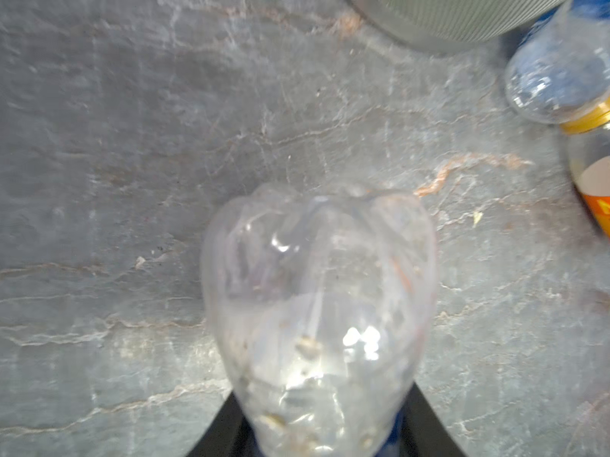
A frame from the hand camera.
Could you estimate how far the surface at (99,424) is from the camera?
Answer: Approximately 5 inches.
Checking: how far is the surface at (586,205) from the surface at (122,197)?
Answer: Approximately 15 inches.
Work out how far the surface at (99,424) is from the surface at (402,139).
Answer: Approximately 9 inches.
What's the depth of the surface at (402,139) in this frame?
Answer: Approximately 7 inches.
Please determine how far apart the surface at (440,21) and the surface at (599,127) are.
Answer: Approximately 6 inches.
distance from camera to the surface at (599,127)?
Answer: Approximately 7 inches.
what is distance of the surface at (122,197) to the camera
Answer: Approximately 5 inches.
